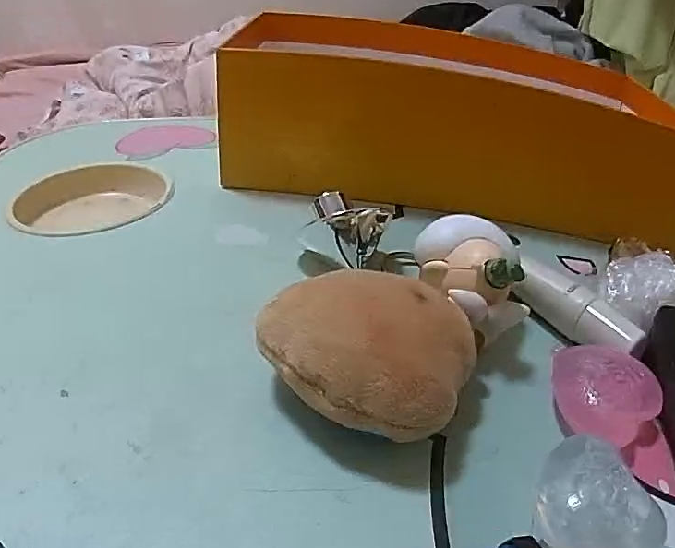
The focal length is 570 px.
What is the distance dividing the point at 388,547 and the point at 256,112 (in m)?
0.19

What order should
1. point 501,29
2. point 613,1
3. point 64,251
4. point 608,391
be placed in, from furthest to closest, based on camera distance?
1. point 501,29
2. point 613,1
3. point 64,251
4. point 608,391

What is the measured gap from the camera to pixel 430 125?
0.769 feet

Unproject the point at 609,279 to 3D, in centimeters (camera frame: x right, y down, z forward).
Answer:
(9.5, -0.2, 18.2)

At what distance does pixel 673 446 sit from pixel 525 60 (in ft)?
0.85

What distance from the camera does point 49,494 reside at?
0.375ft

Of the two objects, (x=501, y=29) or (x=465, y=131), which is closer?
(x=465, y=131)

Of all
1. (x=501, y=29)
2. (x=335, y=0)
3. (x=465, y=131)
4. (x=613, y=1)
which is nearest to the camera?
(x=465, y=131)

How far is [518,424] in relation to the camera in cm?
15.2

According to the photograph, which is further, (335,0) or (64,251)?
(335,0)

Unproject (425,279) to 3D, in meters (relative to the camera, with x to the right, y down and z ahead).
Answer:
(0.027, 0.001, 0.173)

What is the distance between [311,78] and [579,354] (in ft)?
0.49

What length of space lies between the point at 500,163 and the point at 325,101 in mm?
79

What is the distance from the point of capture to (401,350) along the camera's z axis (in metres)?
0.13

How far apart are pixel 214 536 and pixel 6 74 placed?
5.272 feet

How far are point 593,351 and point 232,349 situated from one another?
0.361 ft

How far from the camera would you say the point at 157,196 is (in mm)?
262

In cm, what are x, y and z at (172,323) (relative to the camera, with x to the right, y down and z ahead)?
(-5.2, 1.5, 17.5)

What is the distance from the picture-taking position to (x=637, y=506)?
11.8 cm

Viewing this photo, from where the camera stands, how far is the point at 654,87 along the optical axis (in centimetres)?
99.1

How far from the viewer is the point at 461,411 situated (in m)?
0.15

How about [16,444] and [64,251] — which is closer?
[16,444]

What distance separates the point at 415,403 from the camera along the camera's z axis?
0.409 feet
